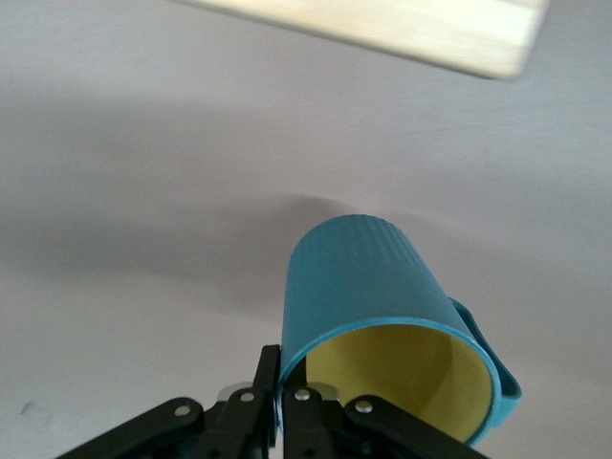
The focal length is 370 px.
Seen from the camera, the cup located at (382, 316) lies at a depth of twelve centimetres.
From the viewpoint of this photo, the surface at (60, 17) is twenty-three centimetres away.
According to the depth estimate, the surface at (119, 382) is thirty-one centimetres from the camera.
